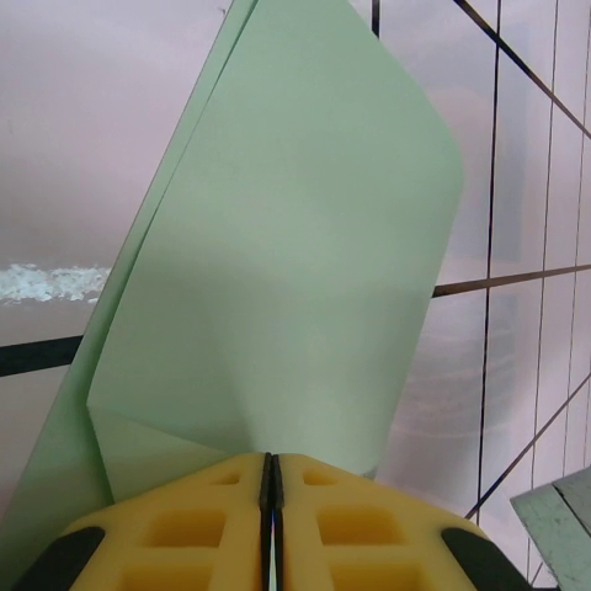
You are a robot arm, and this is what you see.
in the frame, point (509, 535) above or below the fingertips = below
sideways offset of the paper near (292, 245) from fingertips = 4 millimetres right
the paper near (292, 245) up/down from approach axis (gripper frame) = 36 millimetres up
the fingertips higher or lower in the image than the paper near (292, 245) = lower
